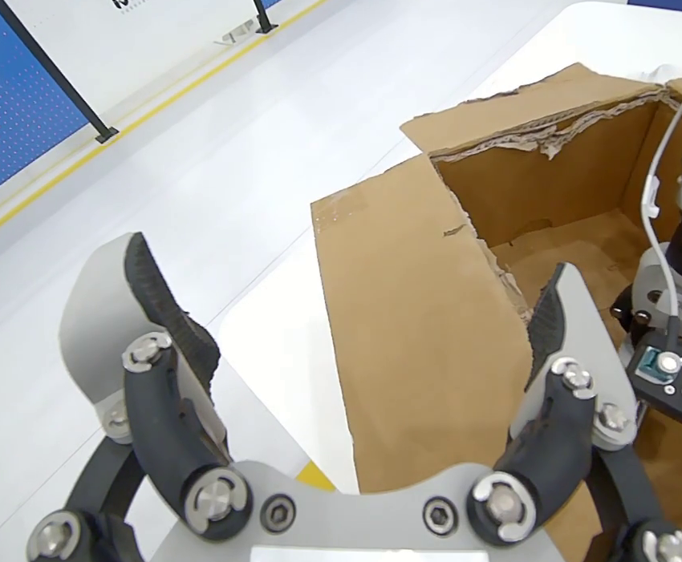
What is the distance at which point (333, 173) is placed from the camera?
1585 mm

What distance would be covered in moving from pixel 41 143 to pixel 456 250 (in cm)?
273.2

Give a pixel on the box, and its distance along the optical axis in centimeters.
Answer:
(417,328), 24.5 centimeters

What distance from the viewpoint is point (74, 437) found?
1.253 metres

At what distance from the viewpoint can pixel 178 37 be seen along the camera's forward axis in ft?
7.586

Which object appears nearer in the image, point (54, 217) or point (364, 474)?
point (364, 474)

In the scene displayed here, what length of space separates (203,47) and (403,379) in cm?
291.9

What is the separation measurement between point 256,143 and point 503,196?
5.544 ft

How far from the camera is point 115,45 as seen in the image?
6.947 ft

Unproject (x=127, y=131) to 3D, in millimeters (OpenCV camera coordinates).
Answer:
(-1323, -925, 2301)

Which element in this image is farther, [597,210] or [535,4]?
[535,4]

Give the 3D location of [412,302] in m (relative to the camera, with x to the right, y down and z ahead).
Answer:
(0.047, 0.014, 0.256)

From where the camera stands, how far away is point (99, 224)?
184.0 centimetres

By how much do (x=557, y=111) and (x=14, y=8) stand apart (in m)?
2.627

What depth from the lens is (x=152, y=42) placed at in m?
2.237

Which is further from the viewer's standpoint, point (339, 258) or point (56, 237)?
point (56, 237)

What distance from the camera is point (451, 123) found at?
1.260 feet

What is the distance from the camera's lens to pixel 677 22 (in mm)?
614
